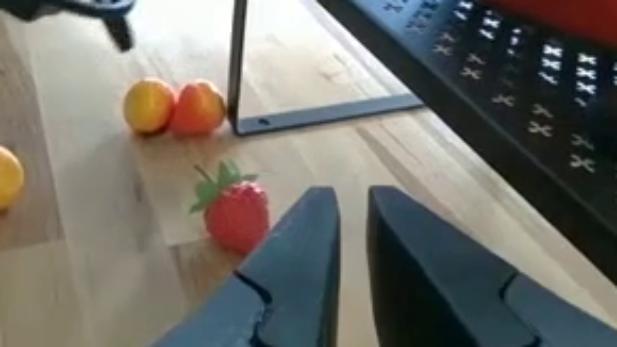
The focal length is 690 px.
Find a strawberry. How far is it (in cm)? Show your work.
Position in the image: (232, 199)
Opposite edges: (207, 226), (256, 177)
Size in pixels = sqrt((256 - 207)^2 + (226 - 177)^2) = 69 px
True size: about 3.2 cm
Depth = focal length * true size / size in pixels = 690 * 3.2 / 69 = 32.0 cm
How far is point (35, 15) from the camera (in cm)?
33.0
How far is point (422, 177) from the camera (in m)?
0.388
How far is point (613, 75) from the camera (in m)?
0.211
